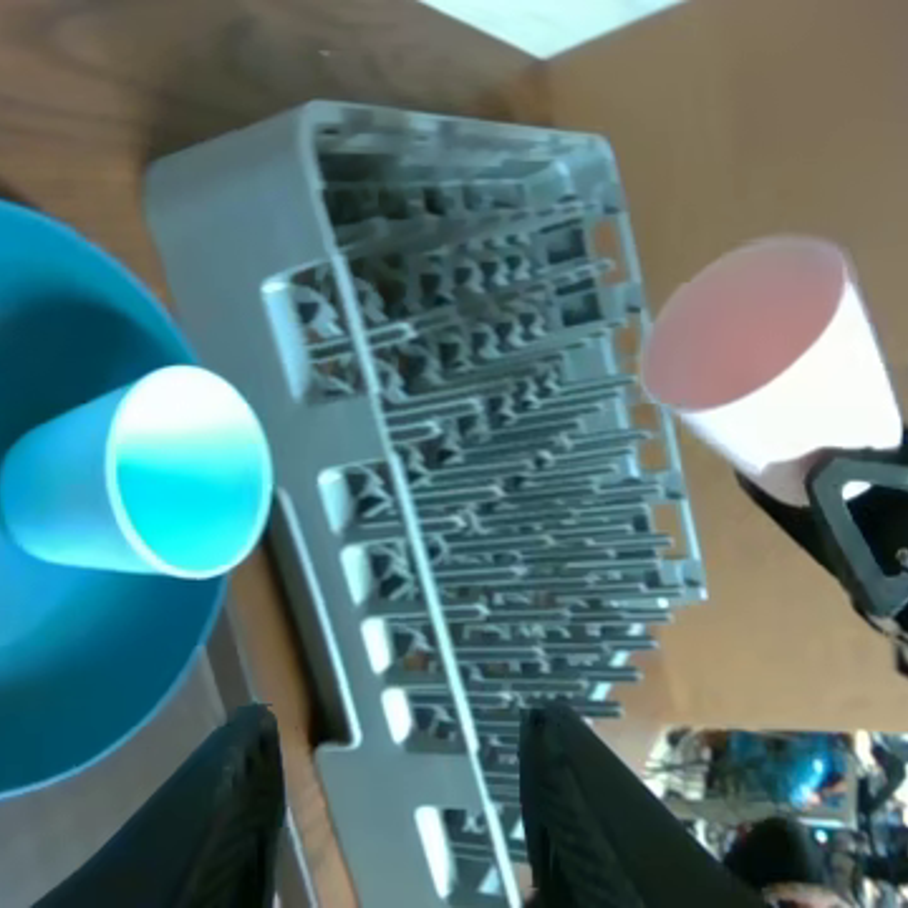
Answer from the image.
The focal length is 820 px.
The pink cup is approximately 67 mm in width.
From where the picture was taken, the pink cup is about 268 mm away.
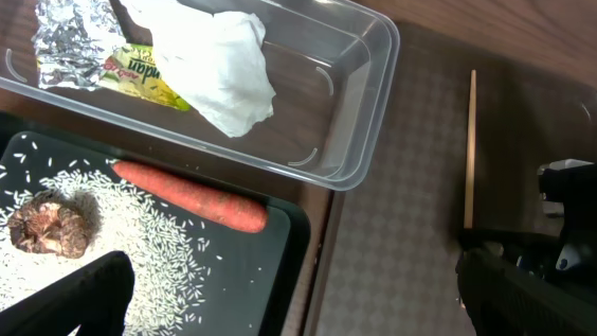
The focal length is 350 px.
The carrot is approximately 22 mm in width.
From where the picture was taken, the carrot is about 284 mm away.
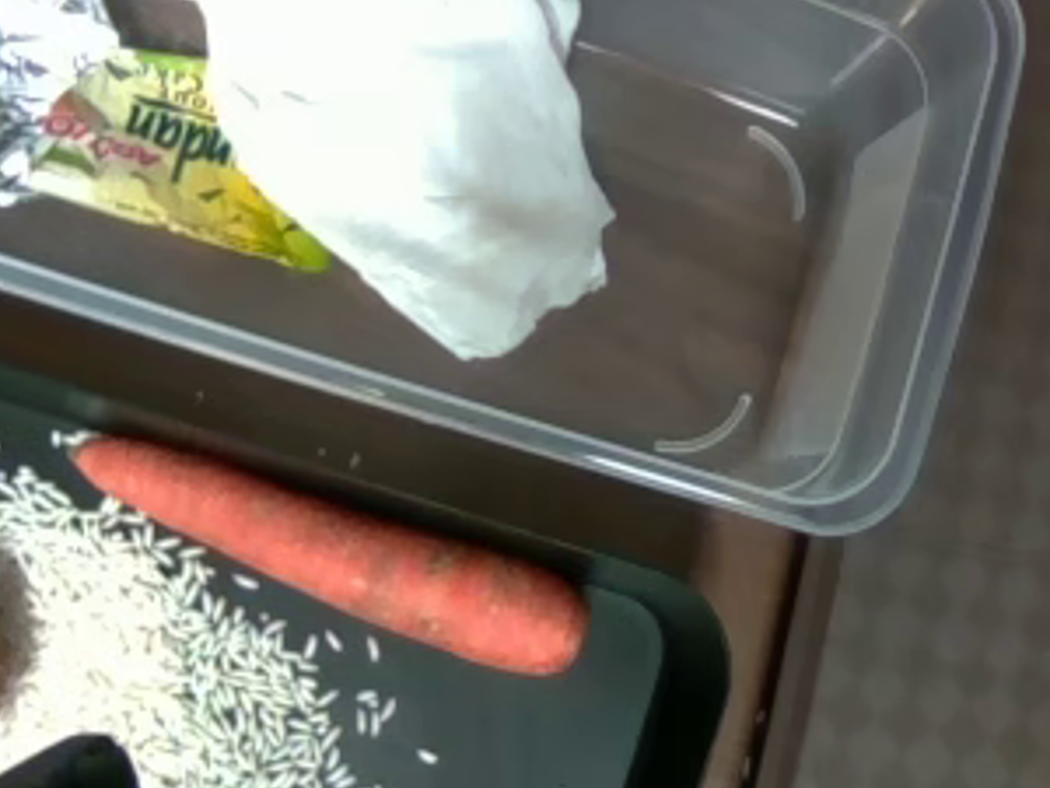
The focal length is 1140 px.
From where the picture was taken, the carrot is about 284 mm away.
